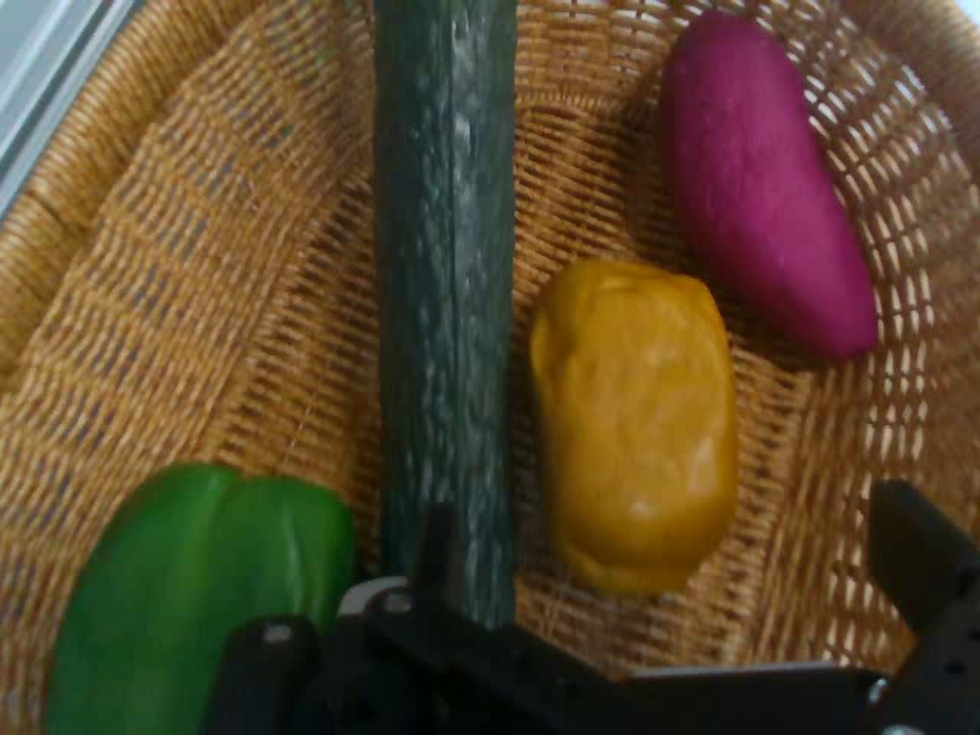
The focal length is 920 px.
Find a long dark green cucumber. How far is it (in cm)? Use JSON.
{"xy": [443, 274], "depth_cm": 23.3}
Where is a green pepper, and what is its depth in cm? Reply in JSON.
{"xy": [182, 584], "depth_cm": 21.3}
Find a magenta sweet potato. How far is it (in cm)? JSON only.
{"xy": [764, 182], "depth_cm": 26.4}
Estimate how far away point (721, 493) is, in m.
0.238
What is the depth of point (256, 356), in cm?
28.6
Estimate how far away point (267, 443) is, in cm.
28.1
